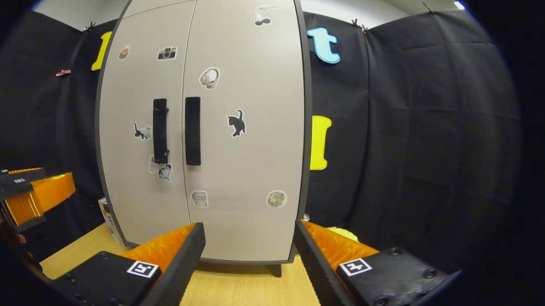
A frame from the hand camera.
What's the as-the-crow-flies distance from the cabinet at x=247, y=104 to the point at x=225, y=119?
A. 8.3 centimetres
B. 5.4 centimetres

B

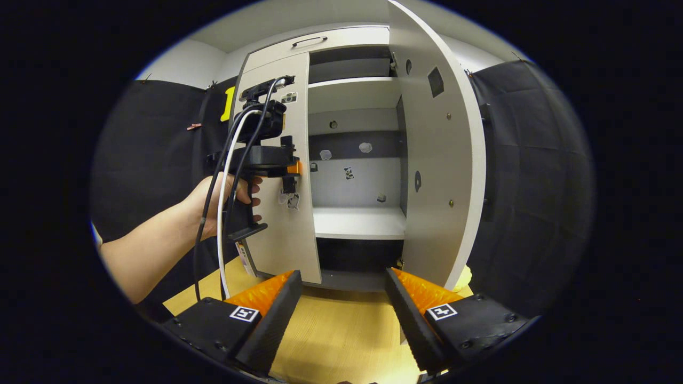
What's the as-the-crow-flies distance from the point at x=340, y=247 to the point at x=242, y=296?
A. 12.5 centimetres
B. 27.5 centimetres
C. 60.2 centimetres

C

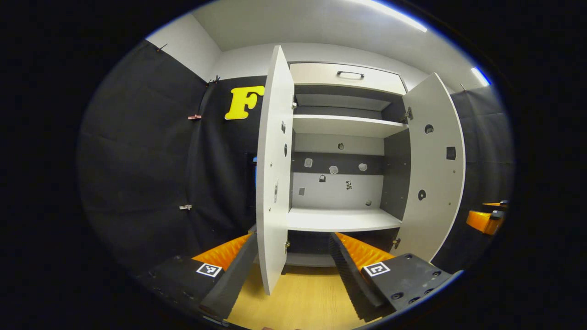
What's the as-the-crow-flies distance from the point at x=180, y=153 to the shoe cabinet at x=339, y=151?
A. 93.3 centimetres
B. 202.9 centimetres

A

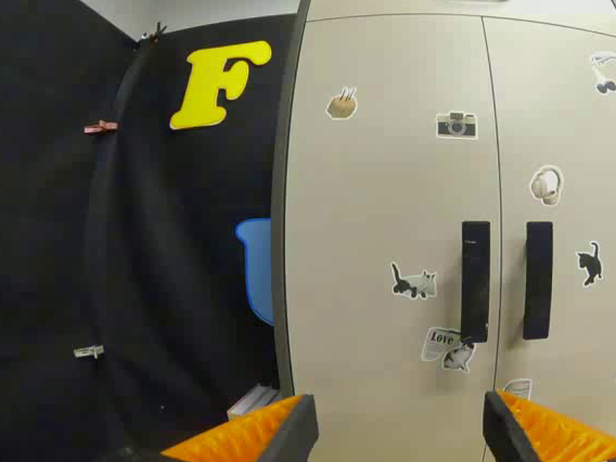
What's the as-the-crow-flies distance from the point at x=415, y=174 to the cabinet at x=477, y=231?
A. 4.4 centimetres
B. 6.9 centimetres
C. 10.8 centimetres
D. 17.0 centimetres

C

